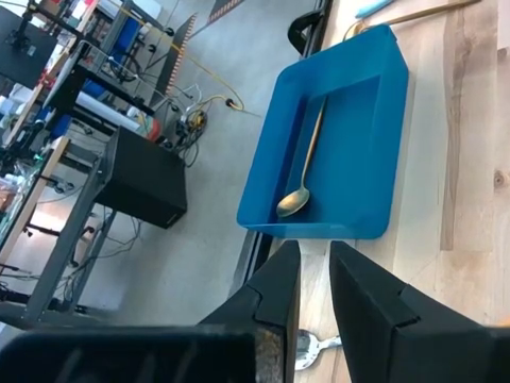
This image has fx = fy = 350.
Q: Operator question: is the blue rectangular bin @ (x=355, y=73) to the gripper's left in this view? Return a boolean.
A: False
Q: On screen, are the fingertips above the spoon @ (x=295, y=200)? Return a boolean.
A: False.
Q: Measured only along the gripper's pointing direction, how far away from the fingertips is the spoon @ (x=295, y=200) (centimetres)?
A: Still 31.9 cm.
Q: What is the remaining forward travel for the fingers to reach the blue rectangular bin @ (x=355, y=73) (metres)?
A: 0.414 m more.
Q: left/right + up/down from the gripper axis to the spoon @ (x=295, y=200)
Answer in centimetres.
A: The in-plane displacement from the gripper axis to the spoon @ (x=295, y=200) amounts to 0.5 cm to the right and 10.4 cm down.
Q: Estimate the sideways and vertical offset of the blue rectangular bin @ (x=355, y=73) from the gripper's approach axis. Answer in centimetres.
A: It's 8.9 cm to the right and 5.0 cm up.
